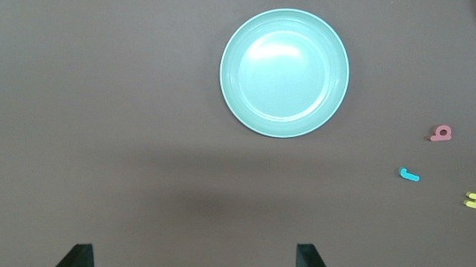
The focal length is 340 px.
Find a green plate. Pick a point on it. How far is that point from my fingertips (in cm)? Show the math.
Where the fingertips would meet: pixel (196, 251), depth ≈ 16.4 cm
Green plate: pixel (283, 72), depth ≈ 54.3 cm
Forward = object depth - fingertip depth = 54.3 - 16.4 = 37.9 cm
Right of the fingertips ≈ 11.4 cm
Down from the fingertips ≈ -13.9 cm
Straight-line distance = sqrt(forward^2 + right^2 + down^2) = sqrt(37.9^2 + 11.4^2 + (-13.9)^2) = 41.9 cm
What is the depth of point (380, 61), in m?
0.543
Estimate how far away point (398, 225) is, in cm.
57.1
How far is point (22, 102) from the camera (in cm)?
57.6
